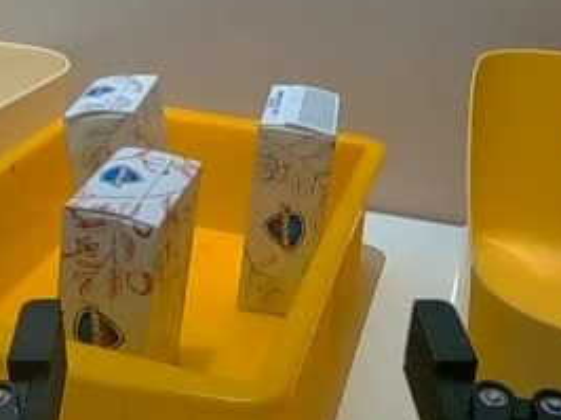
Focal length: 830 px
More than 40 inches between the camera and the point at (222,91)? No
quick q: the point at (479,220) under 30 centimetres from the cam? No
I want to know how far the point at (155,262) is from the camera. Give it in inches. 11.2 inches
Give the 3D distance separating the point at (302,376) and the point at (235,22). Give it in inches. 10.7 inches
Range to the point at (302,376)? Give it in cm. 31.9 centimetres
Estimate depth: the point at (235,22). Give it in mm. 519 millimetres
